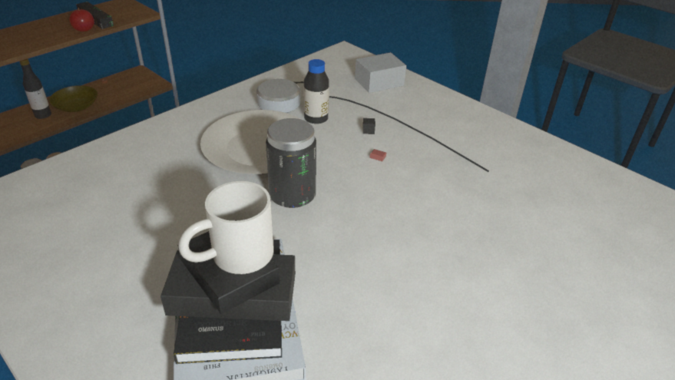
<question>What's the distance from my viewpoint to the bottle at pixel (316, 93)?
A: 58 inches B: 40 inches C: 27 inches D: 86 inches</question>
<answer>B</answer>
<question>Where along the depth axis is point (368, 80), counting from the camera?
A: 44 inches B: 69 inches</question>
<answer>A</answer>
<question>how far point (536, 249) from the bottle at pixel (316, 93)
A: 11 inches B: 46 inches C: 29 inches D: 18 inches</question>
<answer>D</answer>
<question>Estimate how far the box at pixel (380, 72) lies from the block at pixel (378, 155) in the physical scene.
A: 5 inches B: 10 inches C: 2 inches</question>
<answer>B</answer>
<question>Tell me the distance from the camera to the box at pixel (380, 72).
A: 24 inches B: 44 inches</question>
<answer>B</answer>
<question>Quick sanity check: point (277, 101) more than 20 inches out from the camera?
A: Yes B: No</question>
<answer>A</answer>
